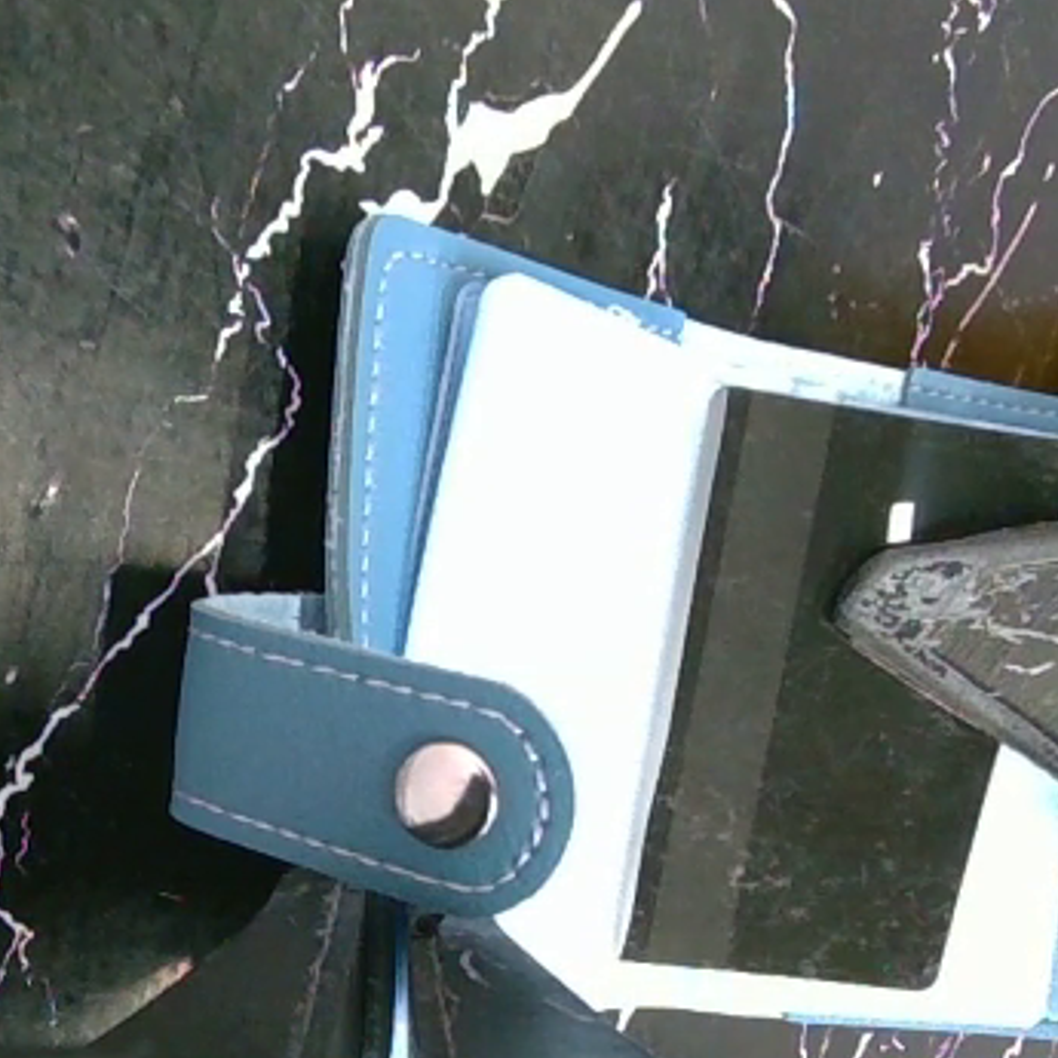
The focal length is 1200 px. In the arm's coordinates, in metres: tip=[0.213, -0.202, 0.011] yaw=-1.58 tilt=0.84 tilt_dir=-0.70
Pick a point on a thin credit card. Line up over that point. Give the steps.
Thin credit card: at (814, 808)
Going straight down, the gripper lands at: (352, 844)
Offset right in the picture ~ 0.069 m
Offset up in the picture ~ -0.003 m
Picture right, in the arm's axes = (cos(yaw), sin(yaw)) = (cos(-1.58), sin(-1.58)) = (-0.009, -1.000)
Picture up, in the arm's axes = (-sin(yaw), cos(yaw)) = (1.000, -0.009)
Move = offset right * picture right + offset up * picture up = 0.069 * (-0.009, -1.000) + (-0.003) * (1.000, -0.009) = (-0.004, -0.069) m
Target = tip + move = (0.213, -0.202) + (-0.004, -0.069) = (0.209, -0.271) m
Distance to move = sqrt((-0.004)**2 + (-0.069)**2) = 0.069 m
Lined up already (within 0.02 m)? 0.069 >= 0.02, so no
